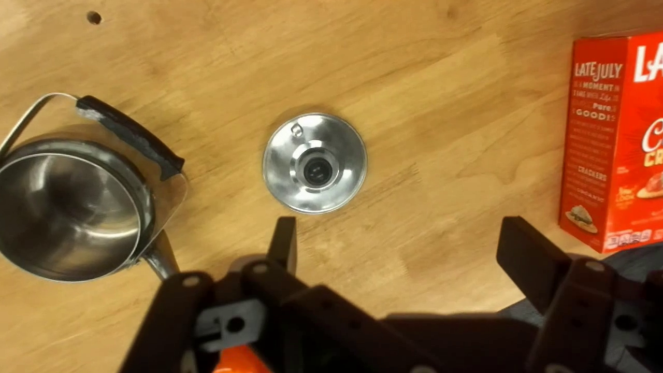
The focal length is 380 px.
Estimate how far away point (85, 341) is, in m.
0.381
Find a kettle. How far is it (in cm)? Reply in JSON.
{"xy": [72, 223], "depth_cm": 32.5}
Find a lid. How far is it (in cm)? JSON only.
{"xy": [314, 165], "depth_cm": 35.1}
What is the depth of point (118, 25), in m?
0.293
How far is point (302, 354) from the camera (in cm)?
9.7
